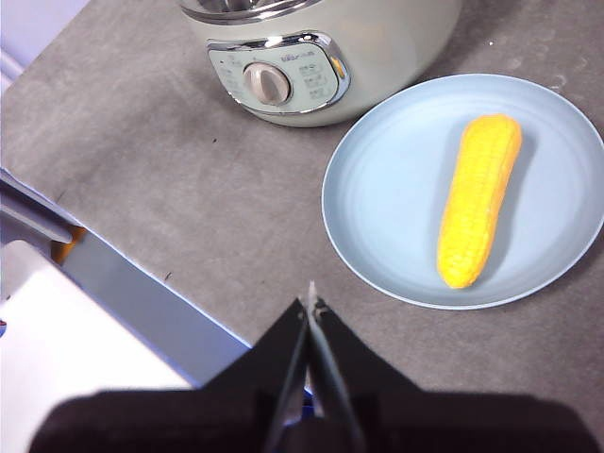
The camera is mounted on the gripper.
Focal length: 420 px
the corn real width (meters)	0.035
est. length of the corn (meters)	0.130
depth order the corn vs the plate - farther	plate
